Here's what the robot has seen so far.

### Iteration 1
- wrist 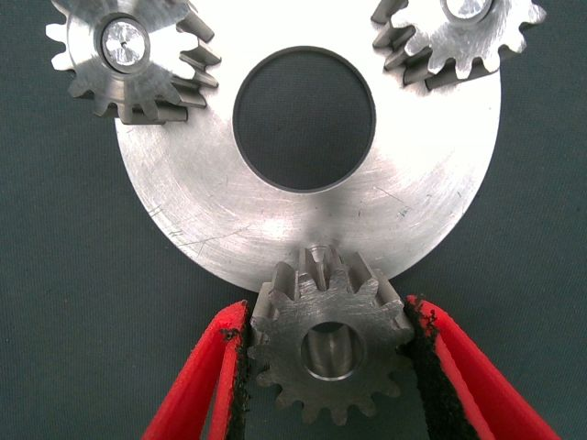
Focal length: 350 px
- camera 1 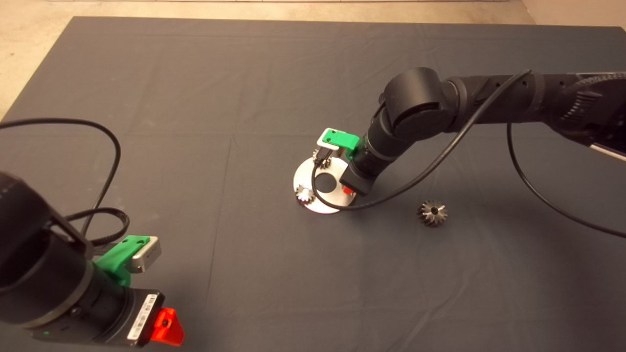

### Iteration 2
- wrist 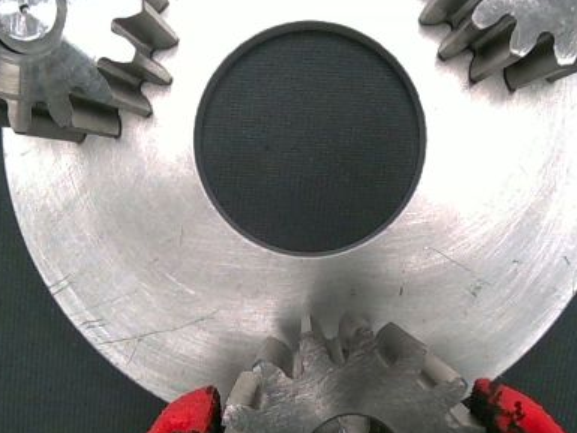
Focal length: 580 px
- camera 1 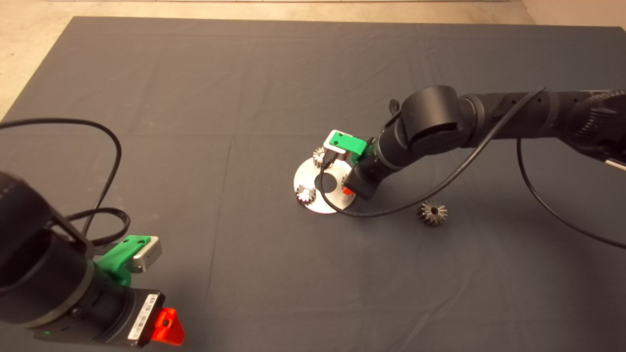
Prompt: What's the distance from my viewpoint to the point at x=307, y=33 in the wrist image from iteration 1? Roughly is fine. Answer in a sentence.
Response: Its depth is about 12cm.

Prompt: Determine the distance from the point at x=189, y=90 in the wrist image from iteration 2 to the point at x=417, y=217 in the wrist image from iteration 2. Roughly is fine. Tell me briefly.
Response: Best guess: 6cm.

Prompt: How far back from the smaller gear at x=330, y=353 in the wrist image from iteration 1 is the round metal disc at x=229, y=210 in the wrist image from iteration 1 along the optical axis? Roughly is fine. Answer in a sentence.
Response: That's about 4cm.

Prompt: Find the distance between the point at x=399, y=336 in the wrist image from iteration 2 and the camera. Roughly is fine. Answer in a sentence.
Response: It's roughly 9cm from the lens.

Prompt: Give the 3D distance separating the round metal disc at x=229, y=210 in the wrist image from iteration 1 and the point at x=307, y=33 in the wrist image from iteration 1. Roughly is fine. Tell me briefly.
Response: roughly 7cm

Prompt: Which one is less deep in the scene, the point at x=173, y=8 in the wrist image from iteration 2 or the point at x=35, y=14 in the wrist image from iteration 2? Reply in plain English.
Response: Going with the point at x=35, y=14 in the wrist image from iteration 2.

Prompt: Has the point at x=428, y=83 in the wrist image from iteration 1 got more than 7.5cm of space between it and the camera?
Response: yes

